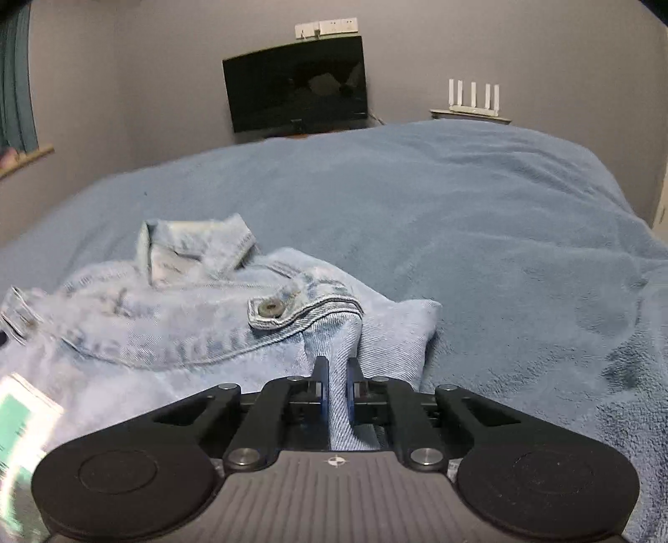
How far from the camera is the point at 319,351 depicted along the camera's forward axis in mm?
166

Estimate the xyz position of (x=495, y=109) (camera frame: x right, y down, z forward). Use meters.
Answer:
(0.879, -1.030, 1.378)

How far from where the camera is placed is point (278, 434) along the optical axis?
6.7cm

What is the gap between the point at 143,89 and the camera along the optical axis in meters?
1.43

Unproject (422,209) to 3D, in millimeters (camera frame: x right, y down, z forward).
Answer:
(108, -109, 392)

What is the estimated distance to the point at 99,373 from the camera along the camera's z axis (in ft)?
0.58

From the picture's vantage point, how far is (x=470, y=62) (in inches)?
48.99

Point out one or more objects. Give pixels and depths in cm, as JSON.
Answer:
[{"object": "dark screen", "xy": [296, 90], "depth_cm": 142.2}, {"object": "white router", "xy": [471, 97], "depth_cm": 137.2}]

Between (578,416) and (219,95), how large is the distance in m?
2.06

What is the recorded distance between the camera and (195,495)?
0.04 metres

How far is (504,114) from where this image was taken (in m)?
1.39

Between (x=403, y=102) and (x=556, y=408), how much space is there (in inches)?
67.87

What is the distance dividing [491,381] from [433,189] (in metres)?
0.33

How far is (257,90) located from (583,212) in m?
1.69

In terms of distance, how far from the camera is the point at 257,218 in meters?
0.41

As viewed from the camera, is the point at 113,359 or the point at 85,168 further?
the point at 85,168

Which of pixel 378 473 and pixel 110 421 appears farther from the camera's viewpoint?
pixel 110 421
